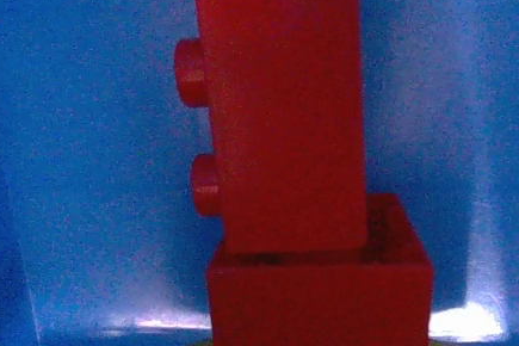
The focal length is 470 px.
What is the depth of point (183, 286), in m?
0.103
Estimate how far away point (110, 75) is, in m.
0.089
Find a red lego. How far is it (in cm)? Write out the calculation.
Position in the image: (273, 65)
Opposite edges: (176, 77), (360, 70)
Size in pixels = sqrt((360 - 176)^2 + (77 - 70)^2) = 184 px
Physical size: about 2.4 cm
Distance from the camera = focal length * physical size / size in pixels = 470 * 2.4 / 184 = 6.1 cm
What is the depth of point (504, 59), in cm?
8.7
